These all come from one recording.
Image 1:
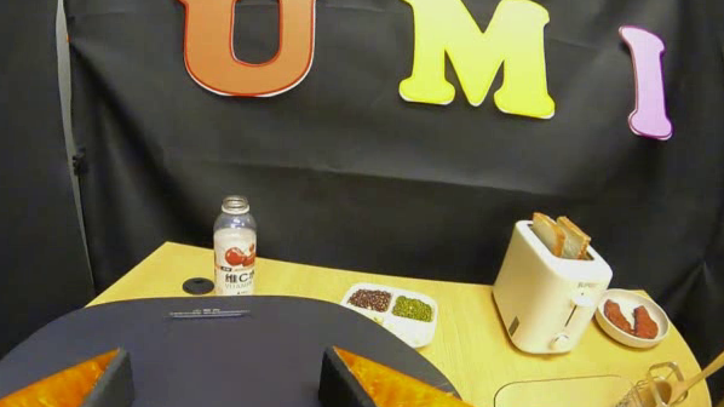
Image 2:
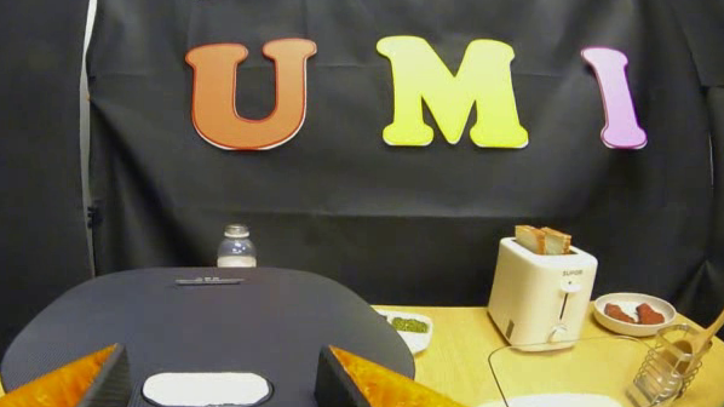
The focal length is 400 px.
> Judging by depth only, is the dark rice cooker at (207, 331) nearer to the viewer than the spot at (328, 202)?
yes
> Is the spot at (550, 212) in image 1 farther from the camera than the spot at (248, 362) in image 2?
yes
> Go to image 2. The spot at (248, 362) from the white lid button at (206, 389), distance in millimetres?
30 mm
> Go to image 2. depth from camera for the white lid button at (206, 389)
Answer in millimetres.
137 mm
